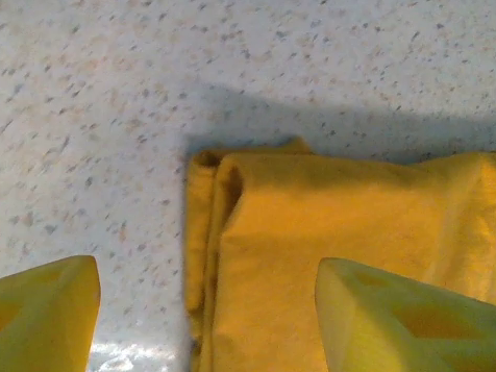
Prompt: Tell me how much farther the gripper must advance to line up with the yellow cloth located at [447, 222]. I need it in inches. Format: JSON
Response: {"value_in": 3.7}

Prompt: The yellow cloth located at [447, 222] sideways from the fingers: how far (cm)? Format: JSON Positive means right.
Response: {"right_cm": 12.1}

